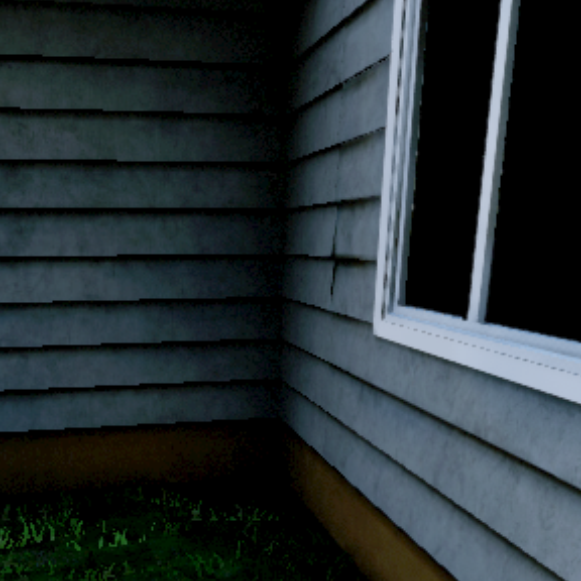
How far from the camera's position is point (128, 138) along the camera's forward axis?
3.63m

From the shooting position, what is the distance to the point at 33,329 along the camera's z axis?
3.52 meters

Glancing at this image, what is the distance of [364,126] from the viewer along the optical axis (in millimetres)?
2904

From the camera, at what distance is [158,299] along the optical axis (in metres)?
3.75

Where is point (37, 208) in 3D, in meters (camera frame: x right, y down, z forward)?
(-1.39, -0.43, 3.51)

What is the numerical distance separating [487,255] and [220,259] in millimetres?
1988

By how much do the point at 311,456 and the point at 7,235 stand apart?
207 cm

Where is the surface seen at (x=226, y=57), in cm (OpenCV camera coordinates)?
(-37, -121, 376)

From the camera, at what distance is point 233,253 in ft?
12.6

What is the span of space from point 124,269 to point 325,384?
133cm

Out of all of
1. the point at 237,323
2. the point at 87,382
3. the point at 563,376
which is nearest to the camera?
the point at 563,376

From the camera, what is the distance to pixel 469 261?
2248mm

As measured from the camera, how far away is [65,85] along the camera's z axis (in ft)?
11.5

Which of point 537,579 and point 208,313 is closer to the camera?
point 537,579

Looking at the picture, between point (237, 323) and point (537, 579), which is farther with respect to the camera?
point (237, 323)

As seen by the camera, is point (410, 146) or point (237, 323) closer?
point (410, 146)

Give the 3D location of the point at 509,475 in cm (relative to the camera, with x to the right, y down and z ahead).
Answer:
(62, 54, 190)

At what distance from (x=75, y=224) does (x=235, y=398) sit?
54.2 inches

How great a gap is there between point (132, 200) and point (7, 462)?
1694 mm

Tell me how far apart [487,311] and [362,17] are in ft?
4.85

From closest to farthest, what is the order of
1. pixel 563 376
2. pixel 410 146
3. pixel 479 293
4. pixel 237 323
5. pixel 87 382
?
pixel 563 376 < pixel 479 293 < pixel 410 146 < pixel 87 382 < pixel 237 323

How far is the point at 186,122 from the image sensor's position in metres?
3.73

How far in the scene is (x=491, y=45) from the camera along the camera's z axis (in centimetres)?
220
